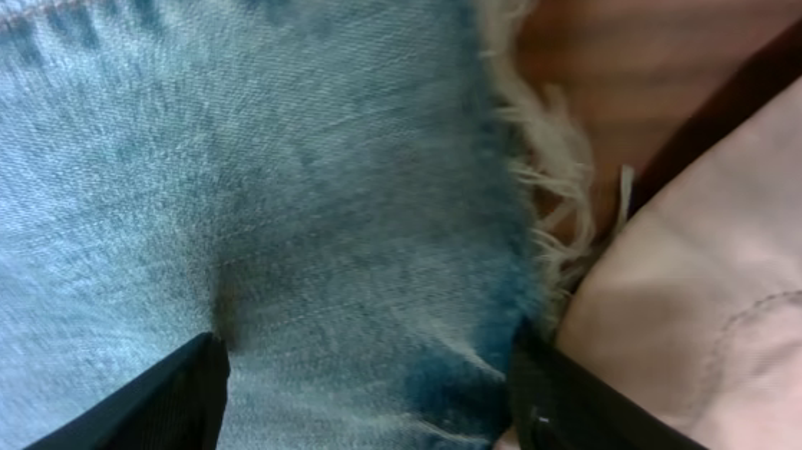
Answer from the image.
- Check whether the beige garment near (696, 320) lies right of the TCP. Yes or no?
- yes
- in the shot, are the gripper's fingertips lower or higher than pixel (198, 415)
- higher
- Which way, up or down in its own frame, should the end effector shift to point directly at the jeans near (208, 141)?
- up
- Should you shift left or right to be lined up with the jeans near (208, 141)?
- left
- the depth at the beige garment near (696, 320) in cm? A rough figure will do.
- 8 cm
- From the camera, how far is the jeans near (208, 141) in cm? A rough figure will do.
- 9 cm
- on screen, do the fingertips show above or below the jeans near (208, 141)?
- below
